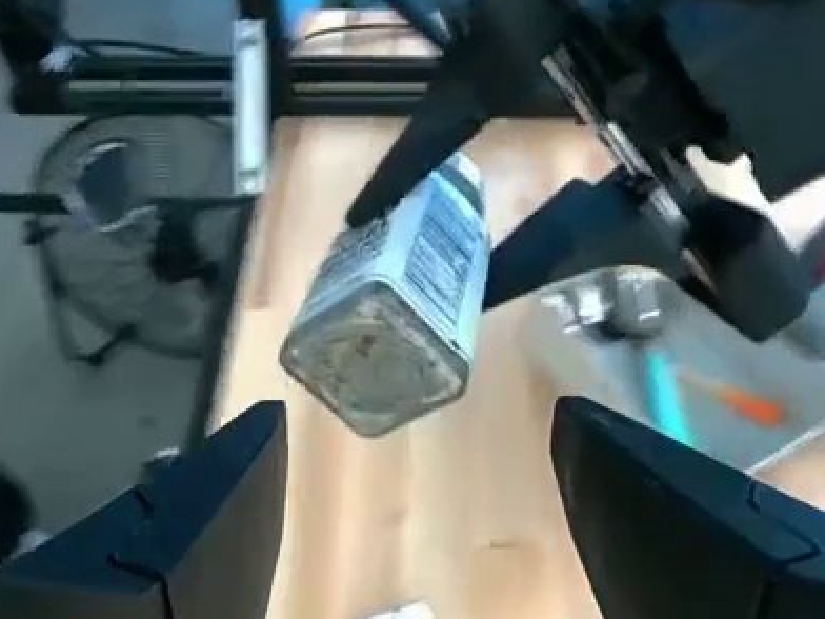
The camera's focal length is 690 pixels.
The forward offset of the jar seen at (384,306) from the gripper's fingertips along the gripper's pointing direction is 7.7 cm.
